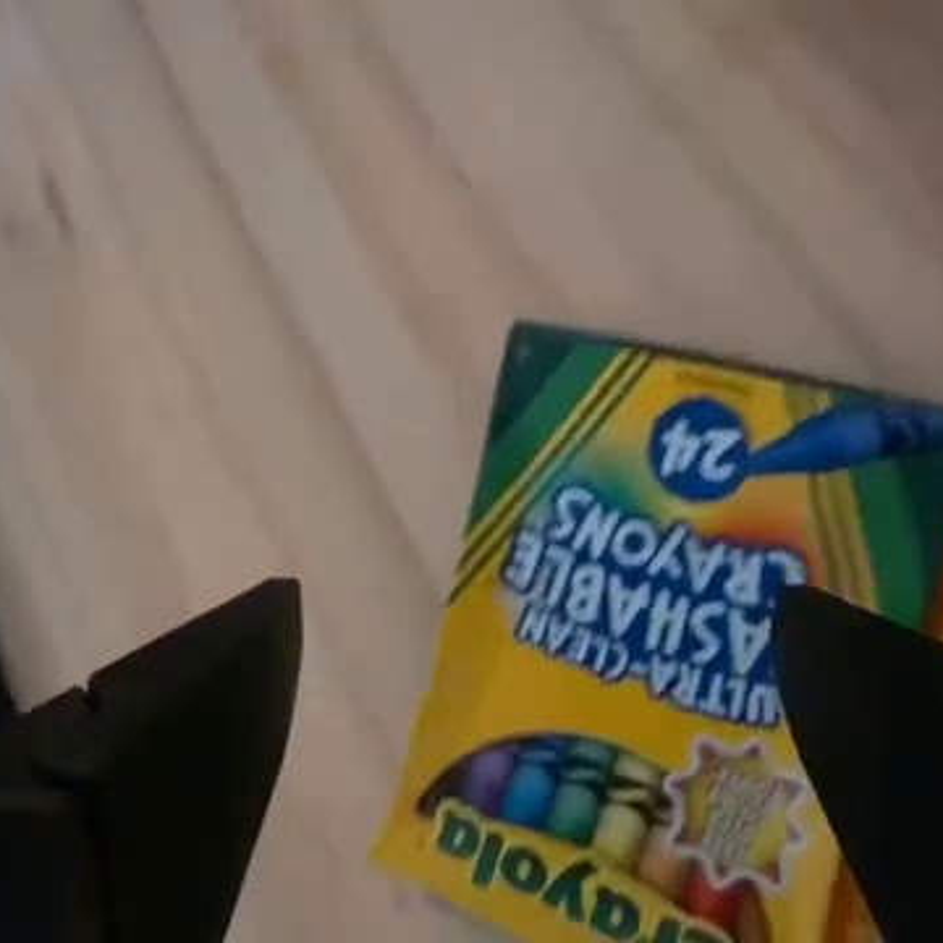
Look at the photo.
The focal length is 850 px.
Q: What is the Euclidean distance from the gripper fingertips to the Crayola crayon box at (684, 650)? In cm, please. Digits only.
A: 2.1
